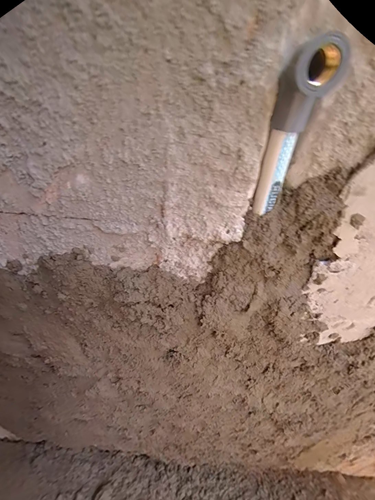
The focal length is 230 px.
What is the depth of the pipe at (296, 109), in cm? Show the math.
Opposite edges: (348, 38), (252, 211)
Physical size ≈ 16.4 cm
Size in pixels = √((348 − 252)² + (211 − 38)²) = 198 px
Depth = focal length × physical size / size in pixels = 230 × 16.4 / 198 = 19.1 cm
